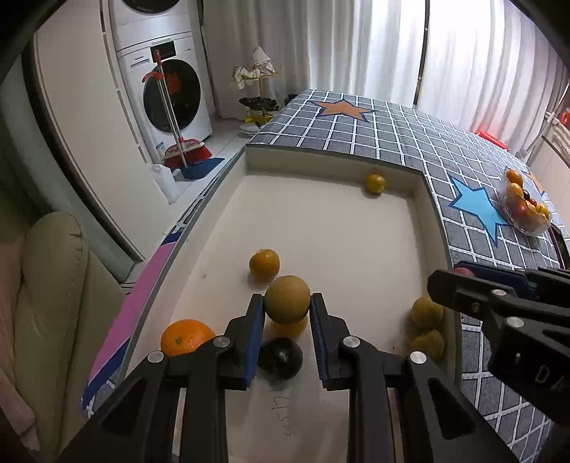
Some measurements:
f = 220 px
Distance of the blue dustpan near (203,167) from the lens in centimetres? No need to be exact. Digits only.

112

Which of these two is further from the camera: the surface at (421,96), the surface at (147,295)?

surface at (421,96)

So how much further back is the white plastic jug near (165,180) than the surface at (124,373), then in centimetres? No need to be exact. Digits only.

87

